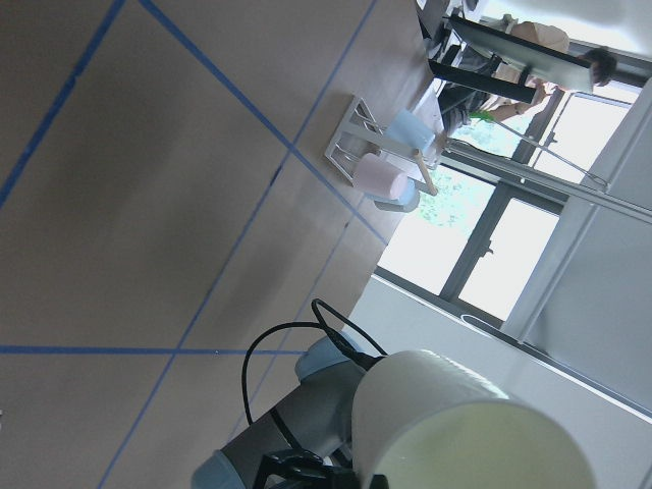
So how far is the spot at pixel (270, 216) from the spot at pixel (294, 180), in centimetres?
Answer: 8.1
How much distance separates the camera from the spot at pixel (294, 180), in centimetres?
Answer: 86.9
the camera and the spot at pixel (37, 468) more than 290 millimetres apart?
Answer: yes
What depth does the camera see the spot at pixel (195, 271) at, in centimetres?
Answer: 73.5
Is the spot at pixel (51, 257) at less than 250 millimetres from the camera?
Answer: no
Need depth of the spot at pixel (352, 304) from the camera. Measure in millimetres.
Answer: 1496
